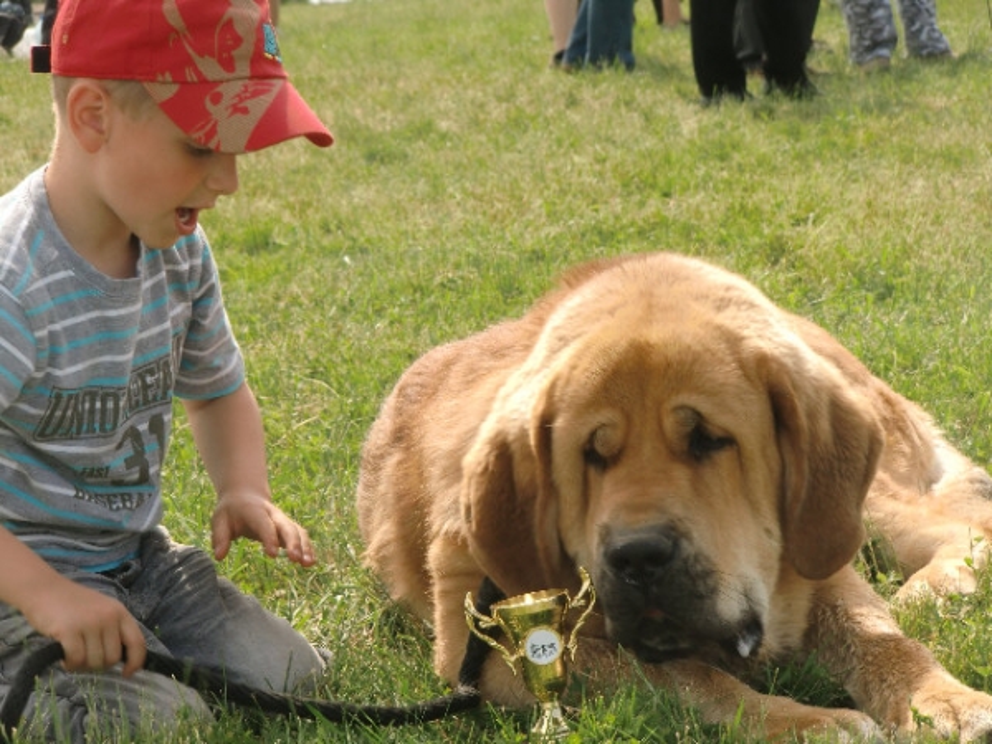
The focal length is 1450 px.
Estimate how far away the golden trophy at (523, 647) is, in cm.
331.2
